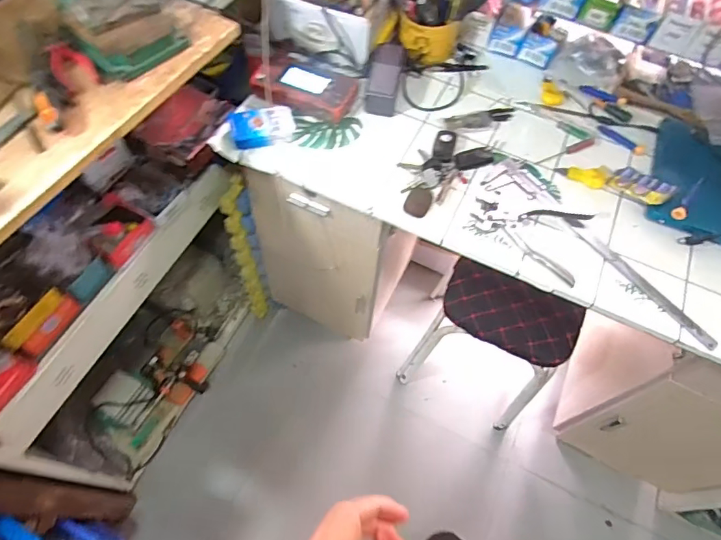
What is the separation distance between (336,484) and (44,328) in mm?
794

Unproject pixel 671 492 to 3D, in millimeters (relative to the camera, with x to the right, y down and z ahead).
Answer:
(737, 529, 1116)

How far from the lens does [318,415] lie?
1267mm

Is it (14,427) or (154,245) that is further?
(154,245)

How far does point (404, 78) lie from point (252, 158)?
1.019 ft

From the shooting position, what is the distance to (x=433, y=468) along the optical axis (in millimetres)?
1217

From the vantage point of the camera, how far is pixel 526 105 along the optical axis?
2.765 feet

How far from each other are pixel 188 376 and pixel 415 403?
603 mm

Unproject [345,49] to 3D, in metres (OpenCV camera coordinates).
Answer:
(-0.027, -0.385, 0.821)

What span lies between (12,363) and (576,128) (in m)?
0.963

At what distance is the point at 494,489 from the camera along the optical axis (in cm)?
119.3

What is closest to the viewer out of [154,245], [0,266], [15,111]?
[15,111]

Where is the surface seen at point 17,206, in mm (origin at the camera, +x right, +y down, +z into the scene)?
(-364, -67, 499)

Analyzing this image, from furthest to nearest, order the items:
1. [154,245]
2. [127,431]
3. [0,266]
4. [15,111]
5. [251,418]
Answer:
[251,418] → [127,431] → [154,245] → [0,266] → [15,111]

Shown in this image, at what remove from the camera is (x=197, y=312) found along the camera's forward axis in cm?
125.3

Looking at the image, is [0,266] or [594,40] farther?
[594,40]

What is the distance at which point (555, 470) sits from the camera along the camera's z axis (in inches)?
47.46

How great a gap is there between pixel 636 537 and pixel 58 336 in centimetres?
131.8

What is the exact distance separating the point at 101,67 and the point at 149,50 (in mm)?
62

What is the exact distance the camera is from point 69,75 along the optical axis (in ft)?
1.932

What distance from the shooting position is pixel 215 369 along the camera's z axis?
1.282 meters

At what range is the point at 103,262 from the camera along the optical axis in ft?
2.529
